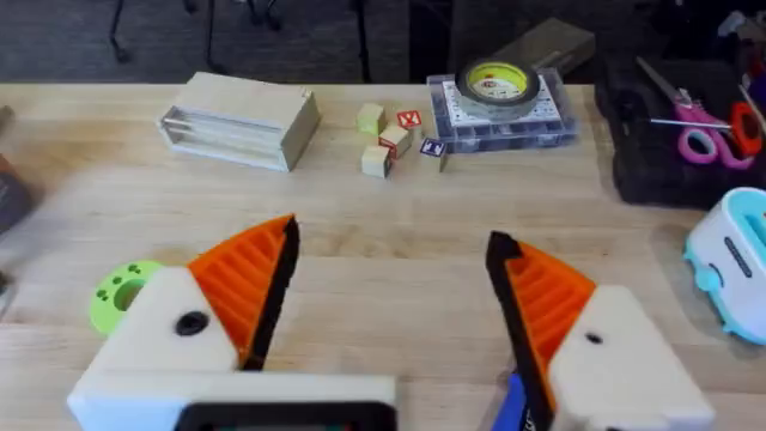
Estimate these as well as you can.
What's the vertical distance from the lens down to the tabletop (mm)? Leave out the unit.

440

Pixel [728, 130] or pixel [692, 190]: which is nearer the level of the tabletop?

pixel [692, 190]

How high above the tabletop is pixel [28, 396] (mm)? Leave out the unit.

0

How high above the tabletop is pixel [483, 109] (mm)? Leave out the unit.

51

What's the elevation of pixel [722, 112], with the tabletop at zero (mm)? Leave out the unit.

62

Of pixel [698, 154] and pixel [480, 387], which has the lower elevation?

pixel [480, 387]

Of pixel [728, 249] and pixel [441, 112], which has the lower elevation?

pixel [441, 112]

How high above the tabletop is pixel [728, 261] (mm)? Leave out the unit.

62

